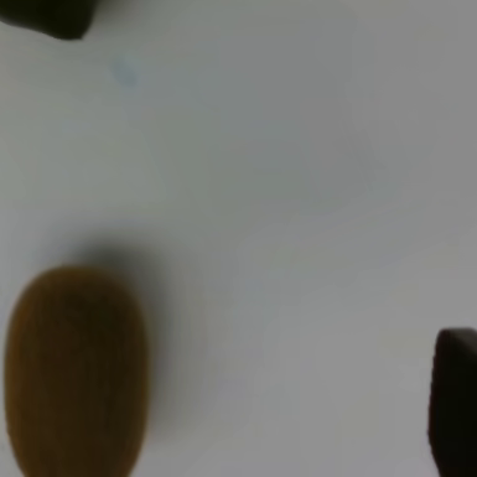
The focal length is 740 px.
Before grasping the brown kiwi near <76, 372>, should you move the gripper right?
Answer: no
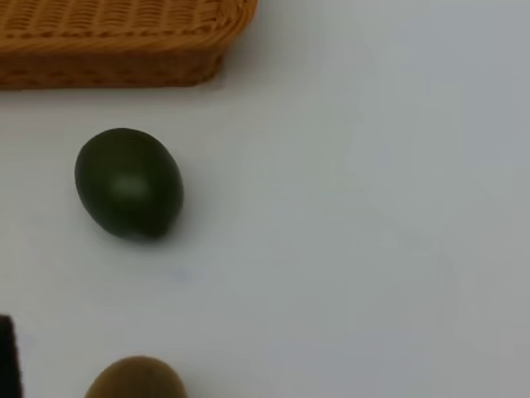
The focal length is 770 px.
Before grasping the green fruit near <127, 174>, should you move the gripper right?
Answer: no
